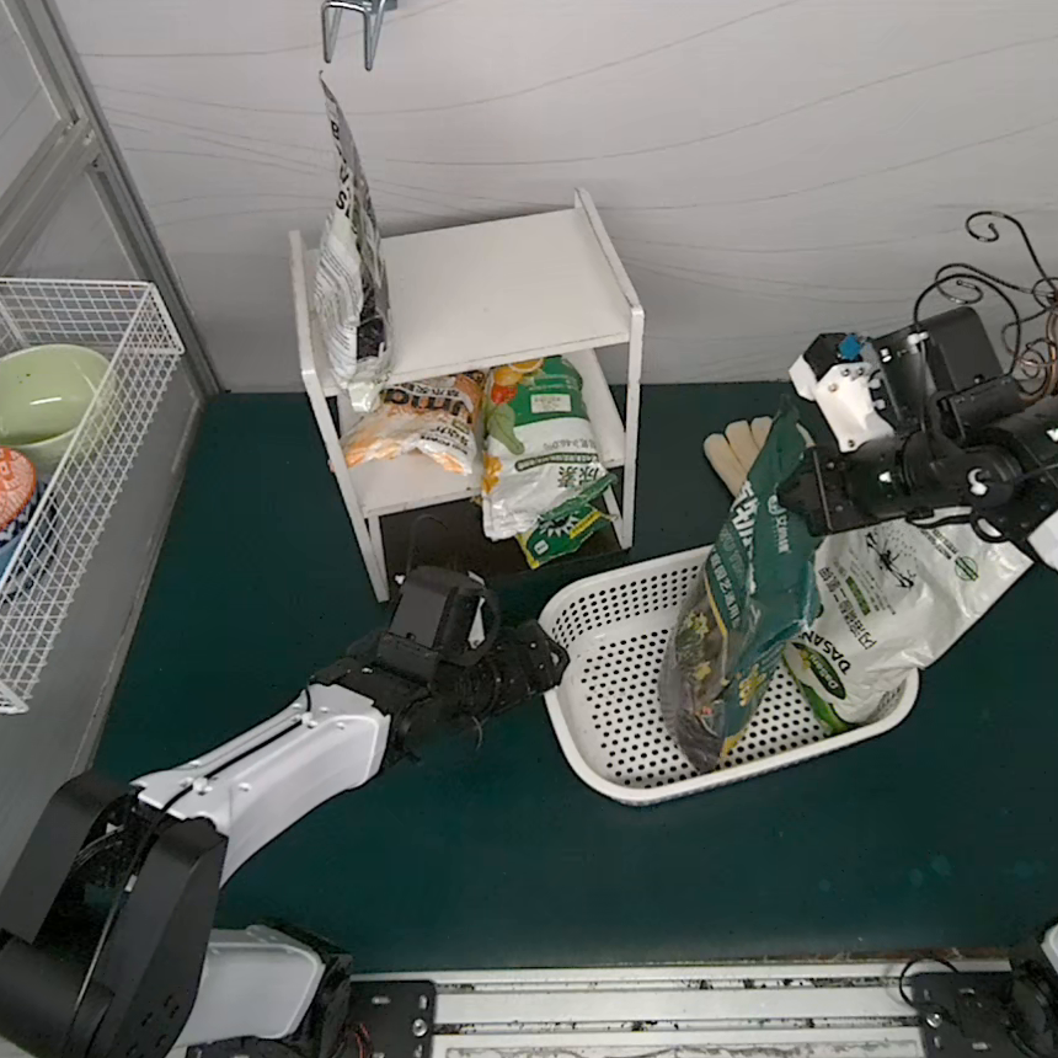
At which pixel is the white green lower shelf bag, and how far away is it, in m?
(541, 452), 0.889 m
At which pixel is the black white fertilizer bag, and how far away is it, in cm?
(352, 321), 68.8 cm
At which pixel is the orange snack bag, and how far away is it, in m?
(442, 421), 0.861 m
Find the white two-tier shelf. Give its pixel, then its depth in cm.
(513, 290), 88.8 cm
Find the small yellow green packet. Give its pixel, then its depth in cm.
(550, 539), 102.5 cm
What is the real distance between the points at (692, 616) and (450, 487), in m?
0.272
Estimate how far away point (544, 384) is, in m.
0.919
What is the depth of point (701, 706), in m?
0.784
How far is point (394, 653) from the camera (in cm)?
69.9
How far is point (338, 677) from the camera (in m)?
0.655
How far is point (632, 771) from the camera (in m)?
0.891
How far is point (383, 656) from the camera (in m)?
0.700
